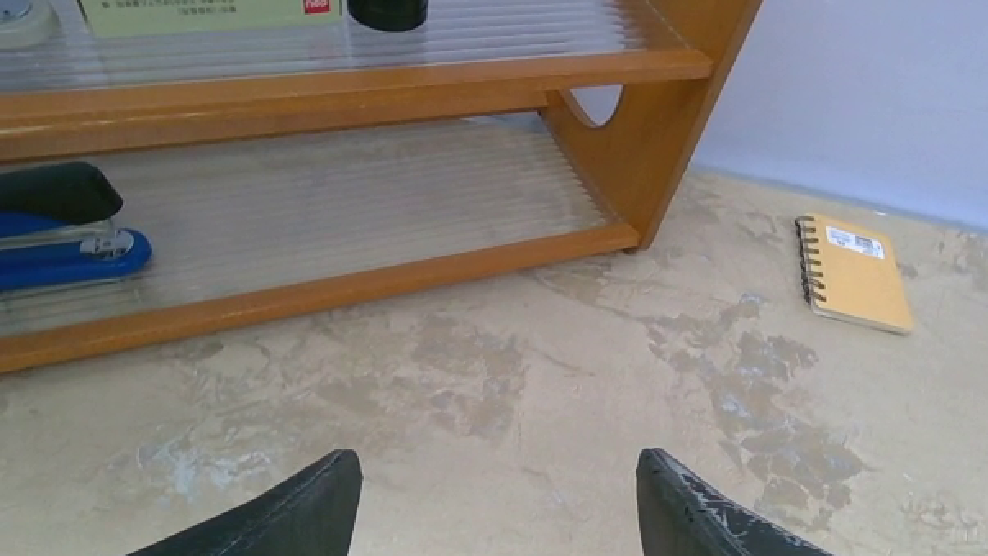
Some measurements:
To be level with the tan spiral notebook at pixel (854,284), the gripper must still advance 29 cm.
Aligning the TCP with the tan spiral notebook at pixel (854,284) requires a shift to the right.
